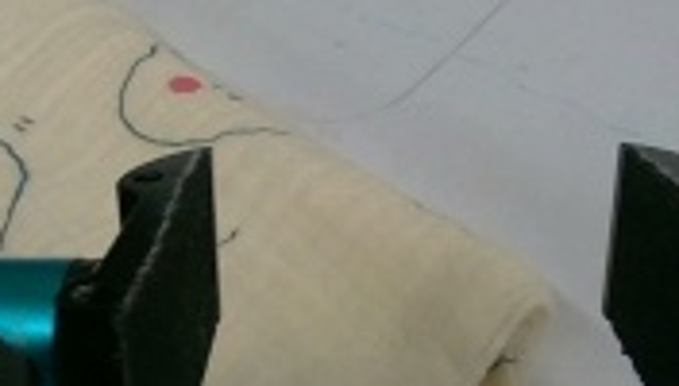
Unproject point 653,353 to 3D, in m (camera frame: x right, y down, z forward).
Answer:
(0.034, 0.017, 0.092)

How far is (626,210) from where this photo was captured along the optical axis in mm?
98

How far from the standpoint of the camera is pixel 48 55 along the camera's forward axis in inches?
8.47

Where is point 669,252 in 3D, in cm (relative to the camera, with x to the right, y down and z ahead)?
(3.5, 0.6, 8.9)

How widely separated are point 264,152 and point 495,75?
0.061 metres

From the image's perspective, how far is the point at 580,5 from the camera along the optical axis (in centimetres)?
20.3

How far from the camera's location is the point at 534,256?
168 millimetres

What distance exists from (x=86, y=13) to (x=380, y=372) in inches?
5.49

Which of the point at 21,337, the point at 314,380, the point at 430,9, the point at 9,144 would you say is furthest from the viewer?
the point at 430,9

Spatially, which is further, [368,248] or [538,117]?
[538,117]

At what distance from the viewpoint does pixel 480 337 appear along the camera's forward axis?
13.4 centimetres

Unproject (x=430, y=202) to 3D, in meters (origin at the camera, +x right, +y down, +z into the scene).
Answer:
(0.019, 0.002, 0.182)

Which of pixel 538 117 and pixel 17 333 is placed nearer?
pixel 17 333

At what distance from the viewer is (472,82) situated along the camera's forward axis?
0.199m

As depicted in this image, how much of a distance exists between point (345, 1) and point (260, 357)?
11.8 centimetres

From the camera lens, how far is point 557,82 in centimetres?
19.2

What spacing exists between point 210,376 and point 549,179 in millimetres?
82

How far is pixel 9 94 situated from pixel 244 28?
0.065 metres

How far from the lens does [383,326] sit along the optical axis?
14.2 cm

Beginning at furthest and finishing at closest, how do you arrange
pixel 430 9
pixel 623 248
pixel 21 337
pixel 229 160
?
pixel 430 9 > pixel 229 160 > pixel 623 248 > pixel 21 337

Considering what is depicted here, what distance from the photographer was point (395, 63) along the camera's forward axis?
0.687ft

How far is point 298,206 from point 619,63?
0.269 feet

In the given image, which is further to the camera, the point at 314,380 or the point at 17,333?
the point at 314,380
